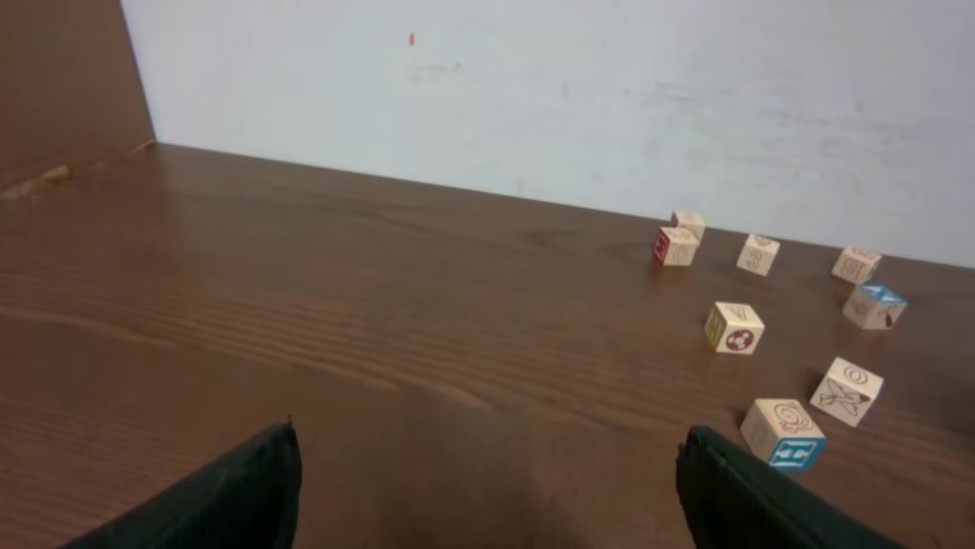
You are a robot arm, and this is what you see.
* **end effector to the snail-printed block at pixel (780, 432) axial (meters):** 0.146
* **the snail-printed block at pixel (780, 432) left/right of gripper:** right
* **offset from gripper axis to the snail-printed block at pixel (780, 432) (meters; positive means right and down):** [0.169, 0.135]
